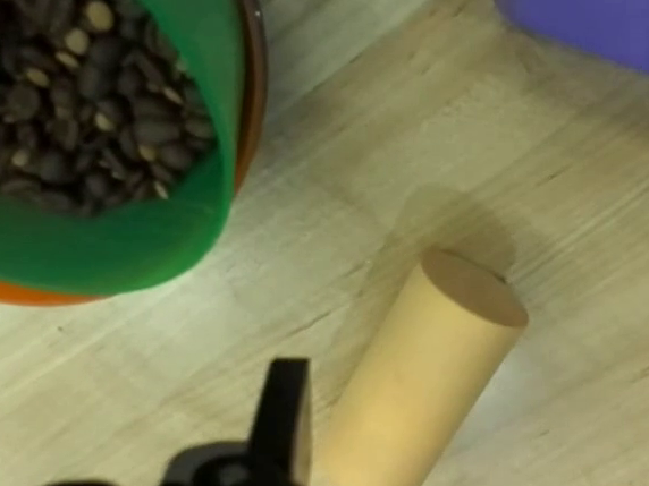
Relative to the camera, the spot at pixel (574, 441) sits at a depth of 29.3 cm.
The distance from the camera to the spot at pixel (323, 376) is 29.1 cm.
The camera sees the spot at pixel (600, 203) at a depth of 25.6 cm.
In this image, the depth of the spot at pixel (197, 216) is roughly 20.1 cm.
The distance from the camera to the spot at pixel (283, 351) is 28.8 cm.
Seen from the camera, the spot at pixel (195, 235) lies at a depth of 19.7 cm.
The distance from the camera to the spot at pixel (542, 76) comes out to 24.2 cm.
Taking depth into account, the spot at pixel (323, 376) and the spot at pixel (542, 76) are 12.5 cm apart.
